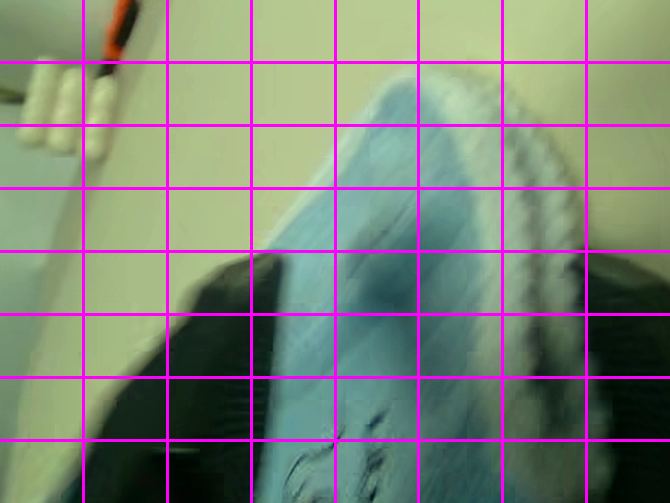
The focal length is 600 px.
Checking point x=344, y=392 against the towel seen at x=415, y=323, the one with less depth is the towel seen at x=415, y=323.
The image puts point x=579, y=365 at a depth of 3.1 inches.
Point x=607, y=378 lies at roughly 2.9 inches from the camera.
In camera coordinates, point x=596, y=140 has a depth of 3.5 inches.
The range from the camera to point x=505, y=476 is 3.1 inches.
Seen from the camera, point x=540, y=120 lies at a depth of 3.8 inches.
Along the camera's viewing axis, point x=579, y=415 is 3.0 inches out.
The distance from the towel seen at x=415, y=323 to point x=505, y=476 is 1.3 inches.
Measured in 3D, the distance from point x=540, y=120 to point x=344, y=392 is 2.7 inches.
